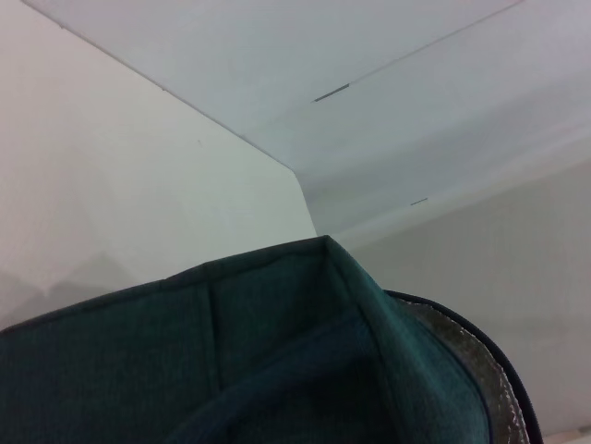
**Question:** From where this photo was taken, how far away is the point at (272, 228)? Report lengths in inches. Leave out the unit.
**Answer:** 27.0

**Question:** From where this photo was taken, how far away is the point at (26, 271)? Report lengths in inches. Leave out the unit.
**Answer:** 11.6

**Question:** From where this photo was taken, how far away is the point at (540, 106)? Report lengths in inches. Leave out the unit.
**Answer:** 35.2

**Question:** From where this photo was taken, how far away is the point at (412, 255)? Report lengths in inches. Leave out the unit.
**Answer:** 61.8

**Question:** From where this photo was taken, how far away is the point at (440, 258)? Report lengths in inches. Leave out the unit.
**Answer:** 60.8

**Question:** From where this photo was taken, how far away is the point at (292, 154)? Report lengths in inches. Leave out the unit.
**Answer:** 31.6

